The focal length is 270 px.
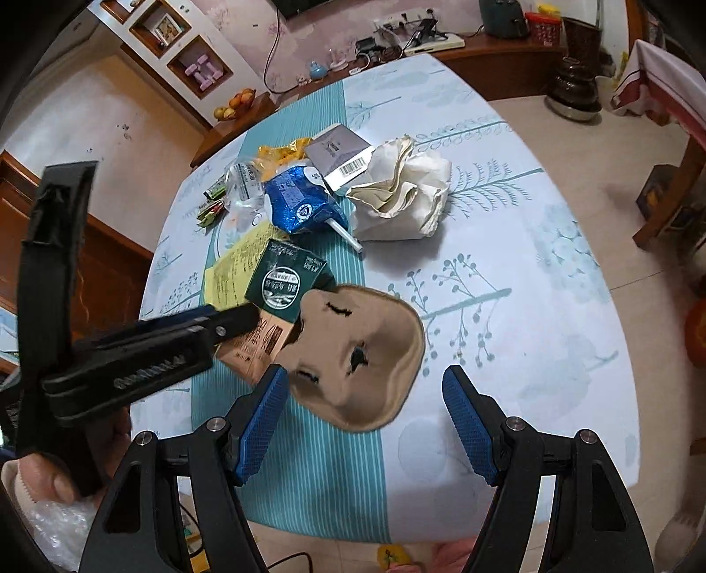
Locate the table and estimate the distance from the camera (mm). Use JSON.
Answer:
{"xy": [507, 352], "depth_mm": 175}

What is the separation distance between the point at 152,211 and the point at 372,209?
9.497ft

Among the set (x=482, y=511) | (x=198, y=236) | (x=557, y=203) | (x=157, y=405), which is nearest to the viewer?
(x=482, y=511)

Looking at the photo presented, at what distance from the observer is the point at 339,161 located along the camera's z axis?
0.277m

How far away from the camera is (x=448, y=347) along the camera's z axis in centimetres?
19.1

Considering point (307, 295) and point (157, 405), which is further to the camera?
point (157, 405)

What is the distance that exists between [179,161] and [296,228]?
3241 mm

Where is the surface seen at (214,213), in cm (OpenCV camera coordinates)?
(-23.9, -13.8, 37.1)

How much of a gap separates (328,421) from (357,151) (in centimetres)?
27.5

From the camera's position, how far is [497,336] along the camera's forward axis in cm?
18.1

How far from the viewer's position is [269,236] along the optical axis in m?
0.275

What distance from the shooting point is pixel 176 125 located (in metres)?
2.097

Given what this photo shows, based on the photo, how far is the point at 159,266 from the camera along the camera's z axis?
44.0 cm

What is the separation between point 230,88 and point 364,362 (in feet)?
6.748

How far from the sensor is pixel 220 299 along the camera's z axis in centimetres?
28.1

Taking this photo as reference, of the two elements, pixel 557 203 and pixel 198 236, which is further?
pixel 198 236

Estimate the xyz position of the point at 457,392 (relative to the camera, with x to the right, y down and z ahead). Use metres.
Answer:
(0.038, 0.037, 0.100)

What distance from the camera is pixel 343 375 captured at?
17.2 centimetres
